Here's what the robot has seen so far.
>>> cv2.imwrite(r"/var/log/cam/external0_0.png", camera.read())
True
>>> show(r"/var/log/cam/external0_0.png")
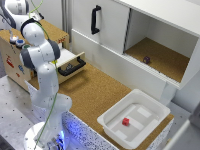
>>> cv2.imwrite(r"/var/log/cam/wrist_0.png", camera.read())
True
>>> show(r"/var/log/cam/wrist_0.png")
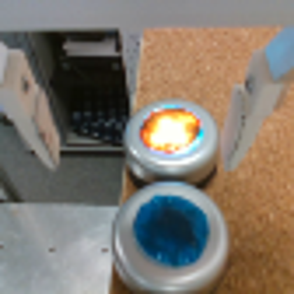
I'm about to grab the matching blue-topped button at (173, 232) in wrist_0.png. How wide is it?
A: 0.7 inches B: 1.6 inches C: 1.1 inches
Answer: B: 1.6 inches
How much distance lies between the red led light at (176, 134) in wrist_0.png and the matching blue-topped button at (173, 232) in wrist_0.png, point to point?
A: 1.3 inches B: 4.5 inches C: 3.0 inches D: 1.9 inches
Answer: C: 3.0 inches
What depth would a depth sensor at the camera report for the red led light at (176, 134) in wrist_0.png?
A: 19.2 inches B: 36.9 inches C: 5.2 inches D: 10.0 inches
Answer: D: 10.0 inches
